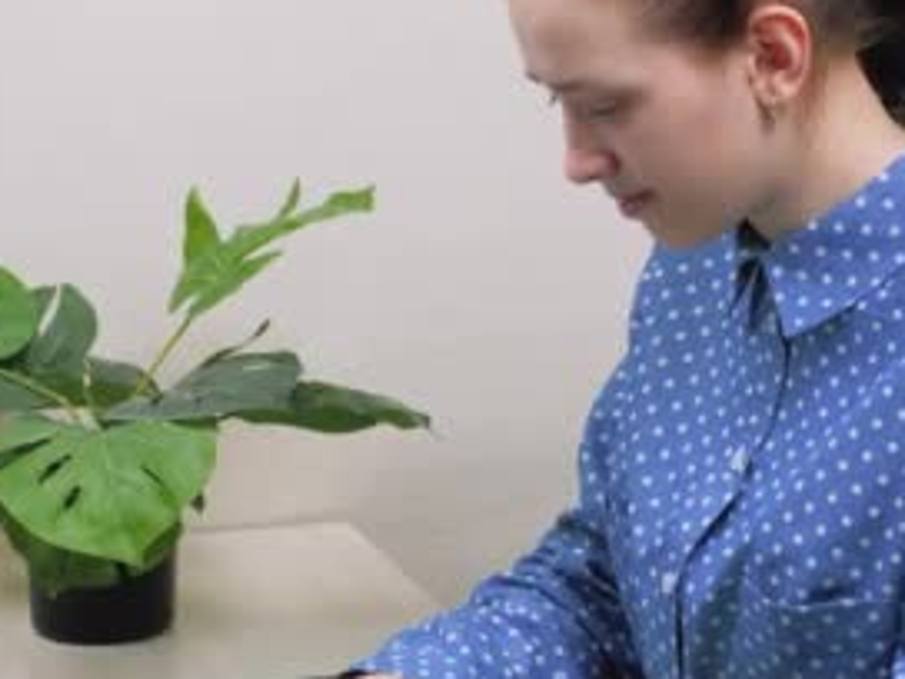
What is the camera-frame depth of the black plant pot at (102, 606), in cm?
176.4
